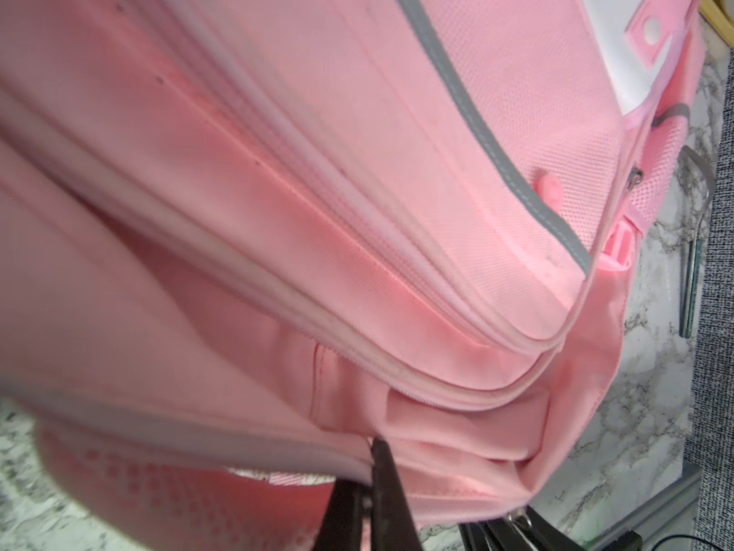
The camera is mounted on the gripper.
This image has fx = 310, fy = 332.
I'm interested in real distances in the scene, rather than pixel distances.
Q: Can you measure pixel column 689, row 469 to pixel column 259, row 74? Roughly is fine. Spell it out.
A: twenty-eight inches
Q: Less than 7 inches between the lens and pixel column 429, row 148?
A: yes
Q: Find the difference in distance from the camera, pixel column 689, row 469 versus pixel column 113, row 86. Roughly is fine. Spell it out.
A: sixteen inches
Q: How far away from the viewer does pixel column 291, row 34 sit? Roughly is fine. Spell it out.
A: three inches
Q: What depth does the camera see pixel column 555, row 187 at? Roughly is fine. Spell it out.
A: five inches
